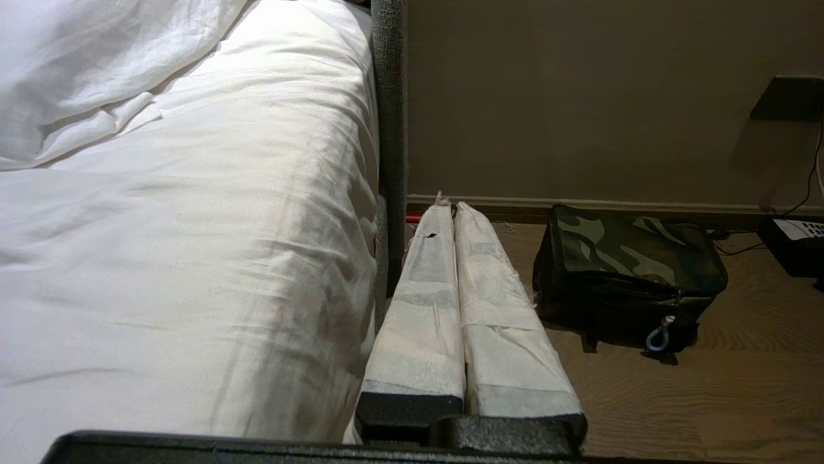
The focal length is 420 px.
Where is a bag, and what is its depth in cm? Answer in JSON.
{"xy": [627, 269], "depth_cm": 76.4}
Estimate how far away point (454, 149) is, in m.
0.97
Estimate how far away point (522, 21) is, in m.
0.77
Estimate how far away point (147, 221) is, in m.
0.26
